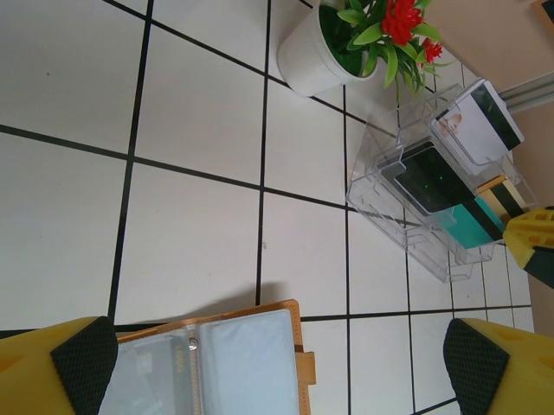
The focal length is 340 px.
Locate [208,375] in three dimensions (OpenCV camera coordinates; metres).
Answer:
(-0.041, 0.101, 0.208)

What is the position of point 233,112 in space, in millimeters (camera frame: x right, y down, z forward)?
(-32, -74, 263)

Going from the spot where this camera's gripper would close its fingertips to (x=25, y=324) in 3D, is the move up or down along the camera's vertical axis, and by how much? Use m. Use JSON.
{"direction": "down", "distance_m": 0.022}

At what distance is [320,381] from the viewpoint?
276 mm

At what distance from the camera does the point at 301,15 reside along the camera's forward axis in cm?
33.0

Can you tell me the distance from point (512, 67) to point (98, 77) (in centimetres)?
73.7

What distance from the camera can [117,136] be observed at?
20.6 cm

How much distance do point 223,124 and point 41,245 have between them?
0.141 m

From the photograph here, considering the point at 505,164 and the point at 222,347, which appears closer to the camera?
the point at 222,347

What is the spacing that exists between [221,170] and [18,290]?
137mm

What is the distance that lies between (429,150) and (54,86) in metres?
0.277

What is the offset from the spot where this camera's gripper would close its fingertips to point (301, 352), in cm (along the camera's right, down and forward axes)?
(1.7, 6.7, 14.9)

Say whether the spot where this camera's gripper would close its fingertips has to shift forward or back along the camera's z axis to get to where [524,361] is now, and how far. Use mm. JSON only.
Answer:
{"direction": "back", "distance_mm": 27}

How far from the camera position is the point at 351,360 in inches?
11.84

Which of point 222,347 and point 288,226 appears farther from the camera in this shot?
point 288,226

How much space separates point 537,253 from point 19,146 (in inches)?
16.57

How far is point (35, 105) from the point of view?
0.597ft

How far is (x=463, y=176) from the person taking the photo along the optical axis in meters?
0.314

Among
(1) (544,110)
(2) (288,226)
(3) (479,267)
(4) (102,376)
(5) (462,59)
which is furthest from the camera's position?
(1) (544,110)

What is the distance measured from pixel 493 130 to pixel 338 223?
0.169 m

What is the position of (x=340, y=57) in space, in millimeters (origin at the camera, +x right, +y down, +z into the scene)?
(53, -123, 276)

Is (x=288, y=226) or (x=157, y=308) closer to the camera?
(x=157, y=308)

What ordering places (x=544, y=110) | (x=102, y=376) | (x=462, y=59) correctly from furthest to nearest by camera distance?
(x=544, y=110) > (x=462, y=59) > (x=102, y=376)

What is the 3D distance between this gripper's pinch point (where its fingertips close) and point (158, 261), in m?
0.138

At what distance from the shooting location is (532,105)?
0.695m

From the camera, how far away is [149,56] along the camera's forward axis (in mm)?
226

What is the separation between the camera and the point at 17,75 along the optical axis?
17.9 centimetres
